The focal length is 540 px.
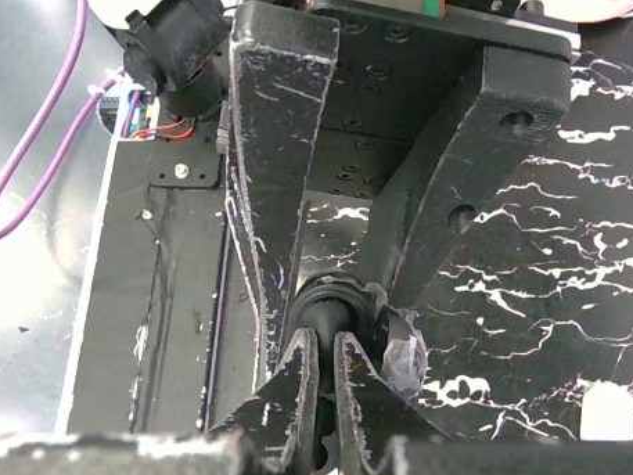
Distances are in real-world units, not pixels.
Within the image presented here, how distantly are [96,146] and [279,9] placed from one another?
0.507m

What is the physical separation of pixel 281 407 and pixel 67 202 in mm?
519

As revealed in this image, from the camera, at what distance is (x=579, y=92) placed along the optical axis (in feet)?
1.756

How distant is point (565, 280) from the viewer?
18.65 inches

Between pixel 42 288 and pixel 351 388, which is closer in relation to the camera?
pixel 351 388

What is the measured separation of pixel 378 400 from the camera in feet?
0.301

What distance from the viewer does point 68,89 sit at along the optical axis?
1.946 ft

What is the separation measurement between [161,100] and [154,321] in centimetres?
21.0

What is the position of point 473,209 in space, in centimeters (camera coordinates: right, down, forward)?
(4.2, -0.7, 14.5)

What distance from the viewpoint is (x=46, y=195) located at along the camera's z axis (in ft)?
1.816

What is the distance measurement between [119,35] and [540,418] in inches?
18.21

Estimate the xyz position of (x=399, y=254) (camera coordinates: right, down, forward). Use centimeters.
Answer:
(2.3, 0.5, 15.2)

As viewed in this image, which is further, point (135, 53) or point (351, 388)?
point (135, 53)

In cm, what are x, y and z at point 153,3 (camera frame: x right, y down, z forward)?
(-12.2, -17.5, 42.0)

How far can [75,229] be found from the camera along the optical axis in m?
0.537

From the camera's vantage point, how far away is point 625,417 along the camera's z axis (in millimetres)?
413

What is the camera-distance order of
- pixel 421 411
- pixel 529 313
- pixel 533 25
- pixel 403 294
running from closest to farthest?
pixel 421 411 → pixel 533 25 → pixel 403 294 → pixel 529 313

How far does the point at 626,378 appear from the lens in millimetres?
441

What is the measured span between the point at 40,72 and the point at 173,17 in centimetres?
25.9

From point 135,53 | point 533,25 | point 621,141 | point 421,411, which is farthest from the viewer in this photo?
point 621,141

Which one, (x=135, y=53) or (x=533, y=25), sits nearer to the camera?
(x=533, y=25)

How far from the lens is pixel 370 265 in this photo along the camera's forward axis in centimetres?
17.6
